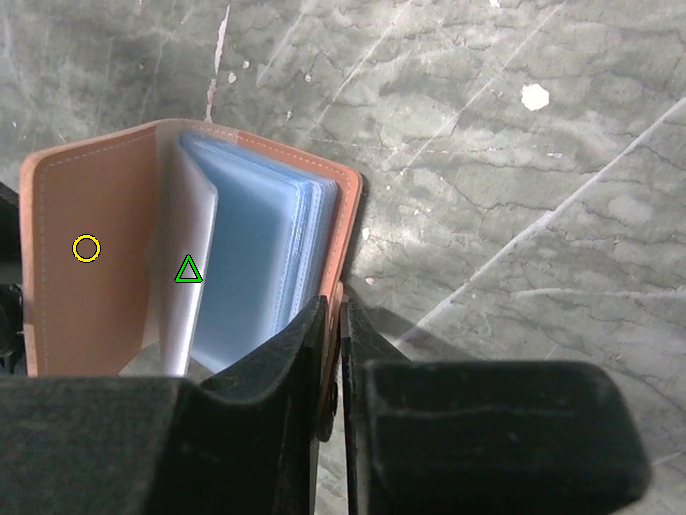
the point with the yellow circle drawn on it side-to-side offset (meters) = 0.085 to the left
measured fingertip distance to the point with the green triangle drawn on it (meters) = 0.062
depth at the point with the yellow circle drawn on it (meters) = 0.140
